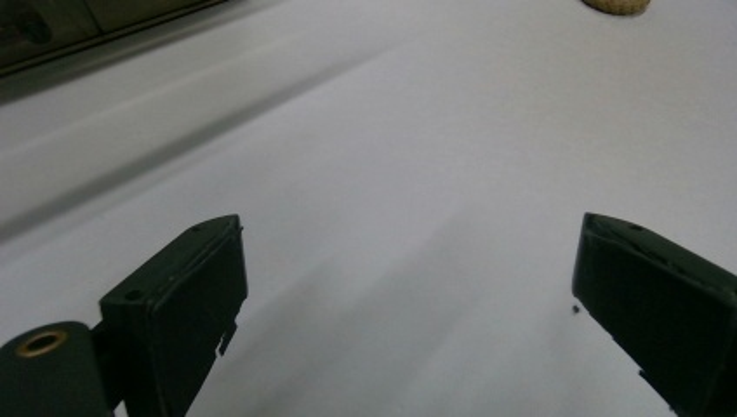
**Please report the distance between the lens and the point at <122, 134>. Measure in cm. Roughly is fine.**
around 16 centimetres

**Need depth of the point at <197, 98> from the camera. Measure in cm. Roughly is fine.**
around 17 centimetres

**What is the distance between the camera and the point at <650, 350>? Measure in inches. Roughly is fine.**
around 3 inches

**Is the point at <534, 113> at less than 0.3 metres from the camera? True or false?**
true

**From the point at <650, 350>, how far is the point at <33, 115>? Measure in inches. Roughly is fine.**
around 9 inches

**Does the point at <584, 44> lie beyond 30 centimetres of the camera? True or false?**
false

